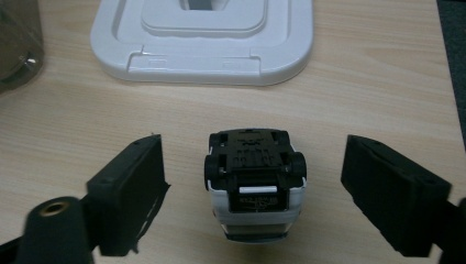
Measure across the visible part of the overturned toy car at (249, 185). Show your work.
True size ≈ 3.4 cm
Edge pixels: (204, 185), (306, 185)
Size in the image = 306 − 204 = 102 px
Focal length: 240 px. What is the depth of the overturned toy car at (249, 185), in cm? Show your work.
Distance = focal length × true size / size in the image = 240 × 3.4 / 102 = 8.0 cm
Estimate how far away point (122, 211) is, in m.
0.06
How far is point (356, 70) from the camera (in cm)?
17.3
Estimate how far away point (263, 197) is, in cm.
8.6
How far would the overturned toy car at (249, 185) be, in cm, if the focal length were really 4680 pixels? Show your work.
Distance = focal length × true size / size in the image = 4680 × 3.4 / 102 = 156.0 cm
